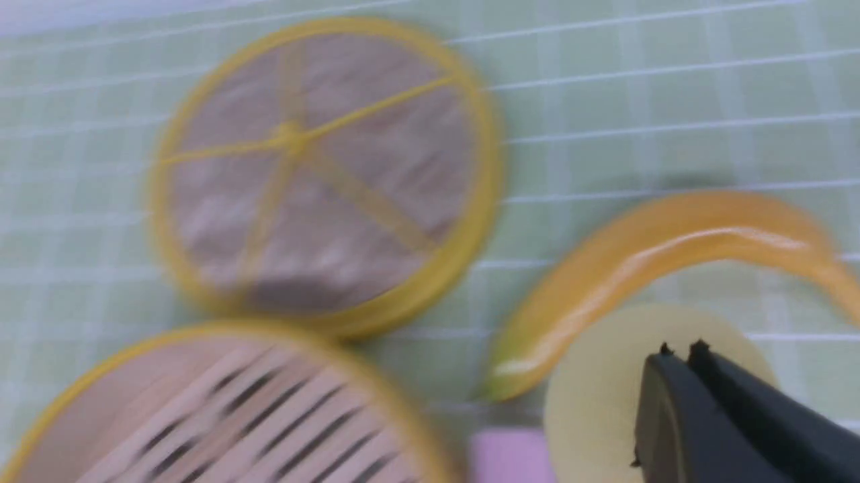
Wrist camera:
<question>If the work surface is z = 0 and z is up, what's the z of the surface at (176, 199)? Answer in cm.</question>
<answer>It's 2.8 centimetres up.</answer>
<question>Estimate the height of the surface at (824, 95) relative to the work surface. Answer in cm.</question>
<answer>It's 0.0 centimetres up.</answer>
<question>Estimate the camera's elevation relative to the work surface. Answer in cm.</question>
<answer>It's 30.9 centimetres up.</answer>
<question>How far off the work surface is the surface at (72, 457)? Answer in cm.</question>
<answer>Its height is 5.0 centimetres.</answer>
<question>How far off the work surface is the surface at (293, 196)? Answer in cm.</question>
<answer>Its height is 2.9 centimetres.</answer>
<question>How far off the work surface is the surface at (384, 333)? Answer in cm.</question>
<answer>It's 0.0 centimetres up.</answer>
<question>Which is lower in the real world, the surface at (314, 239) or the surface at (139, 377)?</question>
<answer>It's the surface at (314, 239).</answer>
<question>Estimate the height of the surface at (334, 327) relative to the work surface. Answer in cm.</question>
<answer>It's 1.6 centimetres up.</answer>
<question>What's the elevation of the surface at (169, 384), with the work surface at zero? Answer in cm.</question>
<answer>It's 3.3 centimetres up.</answer>
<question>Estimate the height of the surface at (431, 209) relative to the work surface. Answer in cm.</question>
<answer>Its height is 1.8 centimetres.</answer>
